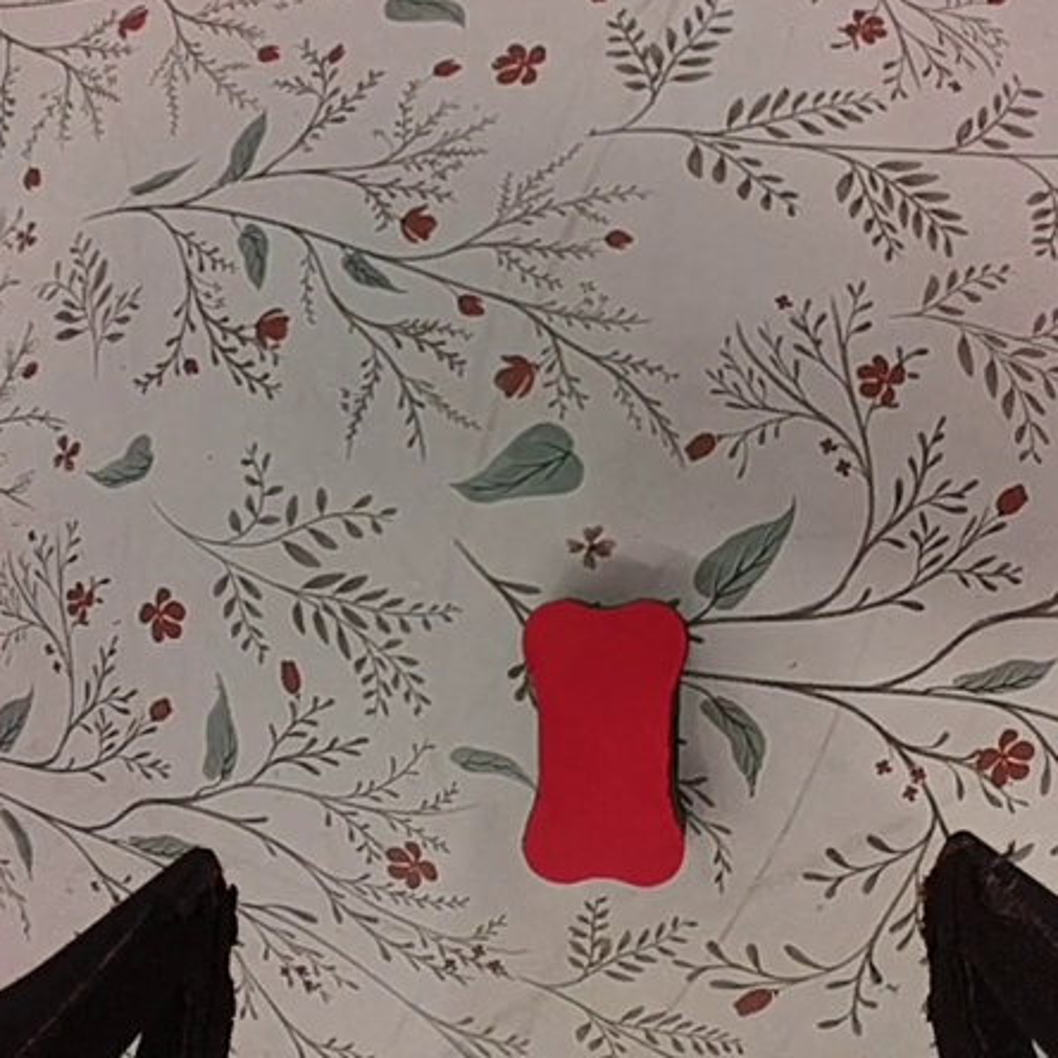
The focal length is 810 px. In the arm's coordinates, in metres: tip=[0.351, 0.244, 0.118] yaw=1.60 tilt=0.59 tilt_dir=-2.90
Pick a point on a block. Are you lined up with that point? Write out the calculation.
Block: at (606, 739)
Spot straight below the gripper: (633, 758)
Offset right in the image ≈ -0.006 m
Offset up in the image ≈ 0.004 m
Image right, in the arm's axes = (cos(yaw), sin(yaw)) = (cos(1.60), sin(1.60)) = (-0.029, 1.000)
Image up, in the arm's axes = (-sin(yaw), cos(yaw)) = (-1.000, -0.029)
Move = offset right · image right + offset up · image up = -0.006 · (-0.029, 1.000) + 0.004 · (-1.000, -0.029) = (-0.004, -0.006) m
Target = tip + move = (0.351, 0.244) + (-0.004, -0.006) = (0.347, 0.238) m
Length of the move = √((-0.004)² + (-0.006)²) = 0.007 m
Lined up (within 0.02 m)? 0.007 < 0.02, so yes
